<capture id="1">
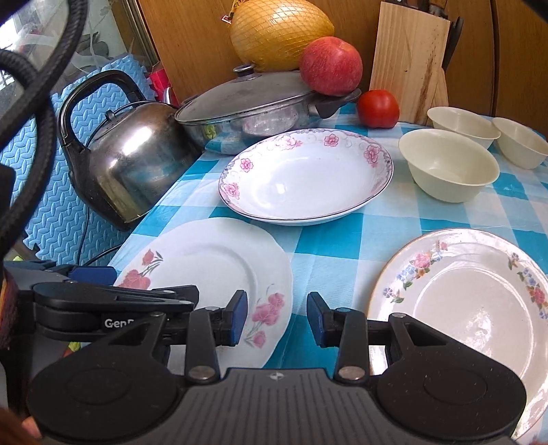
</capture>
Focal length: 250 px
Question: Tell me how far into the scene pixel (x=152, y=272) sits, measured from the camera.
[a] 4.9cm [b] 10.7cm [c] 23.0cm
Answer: [c] 23.0cm

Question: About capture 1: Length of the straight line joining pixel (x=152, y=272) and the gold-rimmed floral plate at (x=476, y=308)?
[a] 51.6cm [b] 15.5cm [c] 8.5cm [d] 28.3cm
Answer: [d] 28.3cm

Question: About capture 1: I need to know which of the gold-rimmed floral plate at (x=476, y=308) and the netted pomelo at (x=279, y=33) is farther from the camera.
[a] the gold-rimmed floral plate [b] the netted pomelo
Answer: [b] the netted pomelo

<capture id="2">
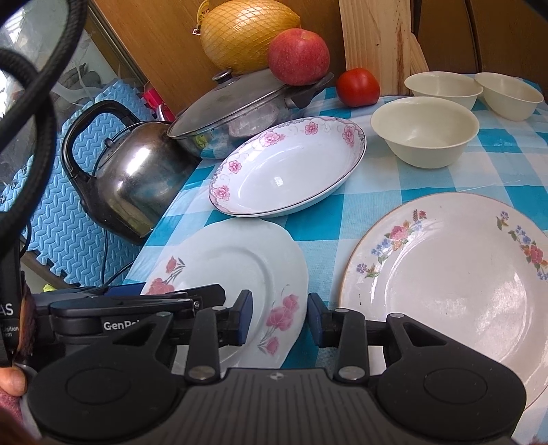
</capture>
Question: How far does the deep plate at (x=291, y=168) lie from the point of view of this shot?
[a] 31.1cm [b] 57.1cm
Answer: [a] 31.1cm

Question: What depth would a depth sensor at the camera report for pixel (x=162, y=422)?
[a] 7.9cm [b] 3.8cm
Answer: [b] 3.8cm

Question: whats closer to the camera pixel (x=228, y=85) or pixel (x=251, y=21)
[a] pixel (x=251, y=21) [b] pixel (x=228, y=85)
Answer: [a] pixel (x=251, y=21)

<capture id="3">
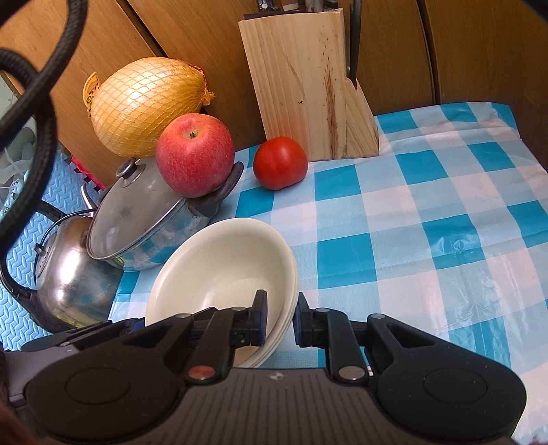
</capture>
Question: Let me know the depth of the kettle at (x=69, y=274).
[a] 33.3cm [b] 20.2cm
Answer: [a] 33.3cm

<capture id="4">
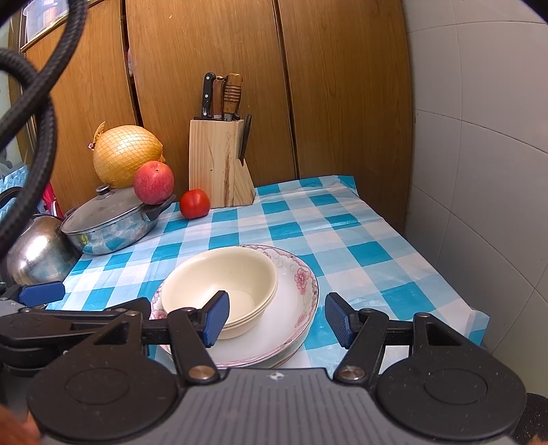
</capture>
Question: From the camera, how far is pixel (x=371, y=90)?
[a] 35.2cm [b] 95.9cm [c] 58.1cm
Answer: [c] 58.1cm

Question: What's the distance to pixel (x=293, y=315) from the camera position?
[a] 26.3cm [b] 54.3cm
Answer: [a] 26.3cm

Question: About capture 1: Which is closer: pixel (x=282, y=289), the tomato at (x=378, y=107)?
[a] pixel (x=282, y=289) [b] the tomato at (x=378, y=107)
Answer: [a] pixel (x=282, y=289)

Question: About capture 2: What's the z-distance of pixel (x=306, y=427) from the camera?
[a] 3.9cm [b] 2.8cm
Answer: [a] 3.9cm

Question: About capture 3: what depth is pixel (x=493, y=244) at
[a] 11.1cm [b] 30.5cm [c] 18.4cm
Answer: [c] 18.4cm

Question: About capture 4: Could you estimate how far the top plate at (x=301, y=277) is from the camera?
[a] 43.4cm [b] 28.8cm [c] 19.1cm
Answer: [b] 28.8cm

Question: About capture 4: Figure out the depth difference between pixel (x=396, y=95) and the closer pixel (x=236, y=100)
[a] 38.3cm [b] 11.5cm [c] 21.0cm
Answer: [b] 11.5cm

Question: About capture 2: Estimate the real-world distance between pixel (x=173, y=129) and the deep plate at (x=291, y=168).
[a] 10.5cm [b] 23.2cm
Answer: [b] 23.2cm

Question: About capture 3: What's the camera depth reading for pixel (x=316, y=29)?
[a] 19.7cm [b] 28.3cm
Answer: [a] 19.7cm

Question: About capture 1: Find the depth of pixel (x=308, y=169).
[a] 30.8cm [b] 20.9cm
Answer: [a] 30.8cm

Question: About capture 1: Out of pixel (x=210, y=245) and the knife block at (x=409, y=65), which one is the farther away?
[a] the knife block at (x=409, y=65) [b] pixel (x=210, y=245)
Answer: [a] the knife block at (x=409, y=65)

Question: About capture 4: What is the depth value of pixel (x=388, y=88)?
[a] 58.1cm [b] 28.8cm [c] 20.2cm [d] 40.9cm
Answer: [a] 58.1cm

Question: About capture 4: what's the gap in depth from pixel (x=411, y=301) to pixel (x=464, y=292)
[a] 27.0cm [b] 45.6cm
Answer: [a] 27.0cm

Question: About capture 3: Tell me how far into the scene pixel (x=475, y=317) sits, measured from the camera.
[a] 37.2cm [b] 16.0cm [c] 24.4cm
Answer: [b] 16.0cm

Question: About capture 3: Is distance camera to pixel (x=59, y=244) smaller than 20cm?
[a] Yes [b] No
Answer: [b] No

